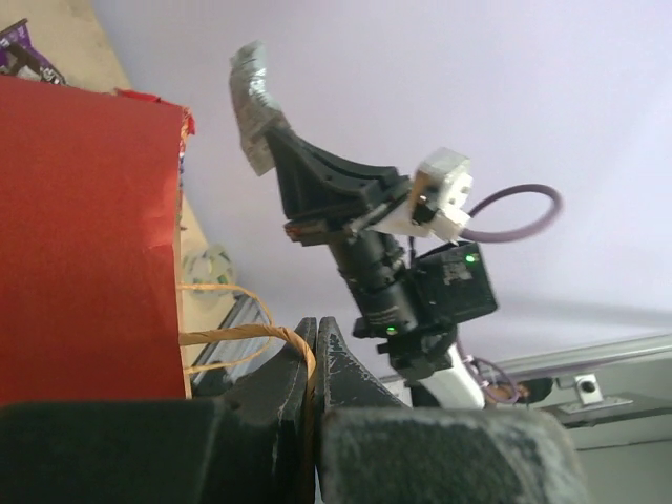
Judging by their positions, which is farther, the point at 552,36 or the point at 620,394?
the point at 620,394

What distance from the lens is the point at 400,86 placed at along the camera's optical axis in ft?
2.147

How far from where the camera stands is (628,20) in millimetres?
573

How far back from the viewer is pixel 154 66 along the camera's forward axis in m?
0.701

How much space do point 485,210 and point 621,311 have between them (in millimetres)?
350

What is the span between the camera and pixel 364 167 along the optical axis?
0.340 meters

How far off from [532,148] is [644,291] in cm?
37.0

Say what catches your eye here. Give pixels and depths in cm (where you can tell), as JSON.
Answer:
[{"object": "red wall", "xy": [84, 243]}, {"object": "small round roll", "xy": [210, 263], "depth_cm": 72.4}]

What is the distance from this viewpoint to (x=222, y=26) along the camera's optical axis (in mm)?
658

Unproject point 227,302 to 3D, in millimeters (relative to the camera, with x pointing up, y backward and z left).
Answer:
(-93, -807, 225)

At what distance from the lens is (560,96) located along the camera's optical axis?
2.066 ft

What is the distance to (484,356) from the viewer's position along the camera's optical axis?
888 mm

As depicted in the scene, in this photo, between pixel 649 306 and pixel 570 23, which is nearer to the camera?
pixel 570 23

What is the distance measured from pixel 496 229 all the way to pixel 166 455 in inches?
30.82

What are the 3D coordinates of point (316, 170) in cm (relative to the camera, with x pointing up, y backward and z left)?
(6.9, -33.2, 2.0)

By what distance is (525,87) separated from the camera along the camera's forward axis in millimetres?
630

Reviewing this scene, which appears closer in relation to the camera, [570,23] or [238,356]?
[570,23]

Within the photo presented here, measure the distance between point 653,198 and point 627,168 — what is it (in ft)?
0.254
